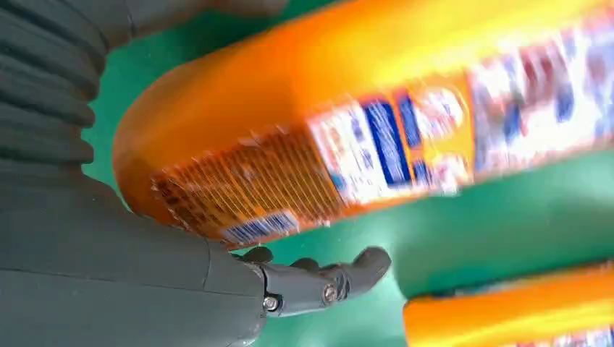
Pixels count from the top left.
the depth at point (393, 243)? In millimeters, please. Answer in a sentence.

Seen from the camera, point (393, 243) lies at a depth of 223 mm.

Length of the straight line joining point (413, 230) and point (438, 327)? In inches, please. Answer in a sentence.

The segment joining point (413, 230) and point (438, 327) has a length of 4.0 in.

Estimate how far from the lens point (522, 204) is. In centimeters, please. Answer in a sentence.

The camera is separated from point (522, 204) by 19.6 cm.

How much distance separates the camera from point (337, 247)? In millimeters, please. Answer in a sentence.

Along the camera's viewing axis, point (337, 247) is 227 mm out.

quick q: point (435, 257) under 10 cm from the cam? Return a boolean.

False

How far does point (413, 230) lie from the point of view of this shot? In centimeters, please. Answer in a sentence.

From where the picture was taken, point (413, 230) is about 21.3 cm away.

